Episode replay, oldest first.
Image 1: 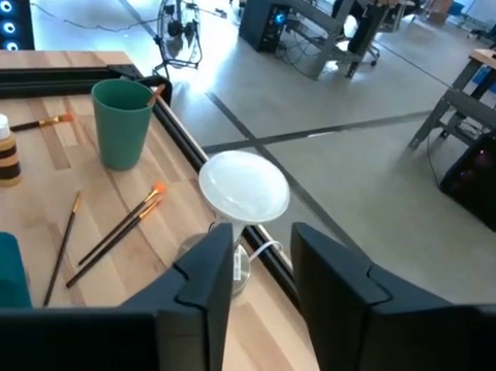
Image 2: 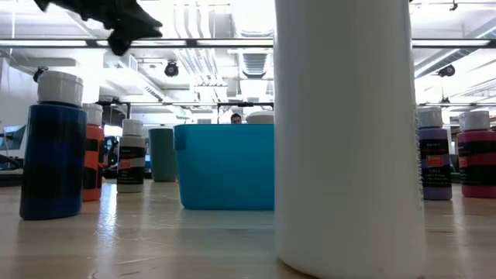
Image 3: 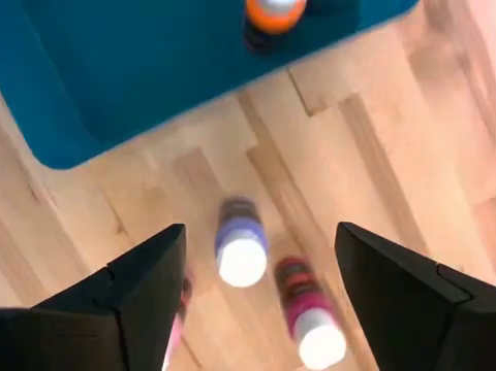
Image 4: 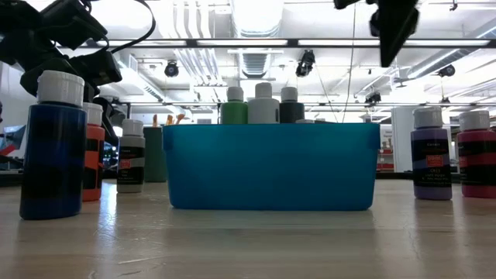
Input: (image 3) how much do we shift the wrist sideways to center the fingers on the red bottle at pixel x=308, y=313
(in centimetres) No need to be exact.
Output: 3 centimeters right.
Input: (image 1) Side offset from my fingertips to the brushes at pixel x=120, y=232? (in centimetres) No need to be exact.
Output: 17 centimeters left.
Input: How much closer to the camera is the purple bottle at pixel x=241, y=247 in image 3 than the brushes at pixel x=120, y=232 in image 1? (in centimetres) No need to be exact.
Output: 27 centimeters.
